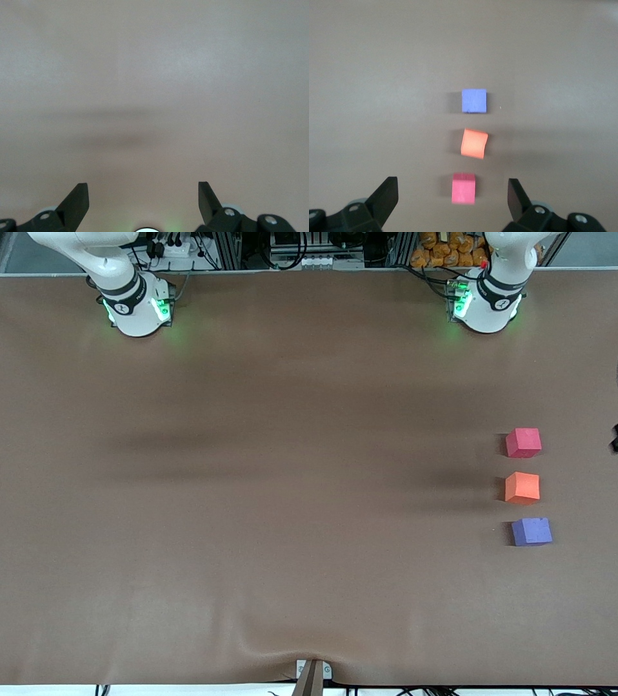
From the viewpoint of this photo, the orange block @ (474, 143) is 19.5 inches away.
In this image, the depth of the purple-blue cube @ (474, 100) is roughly 18.9 inches.
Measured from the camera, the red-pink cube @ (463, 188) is 19.1 inches away.
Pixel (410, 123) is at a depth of 21.0 inches.
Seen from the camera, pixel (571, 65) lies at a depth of 21.2 inches.
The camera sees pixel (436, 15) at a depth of 20.8 inches.
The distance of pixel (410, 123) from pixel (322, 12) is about 15.6 inches.
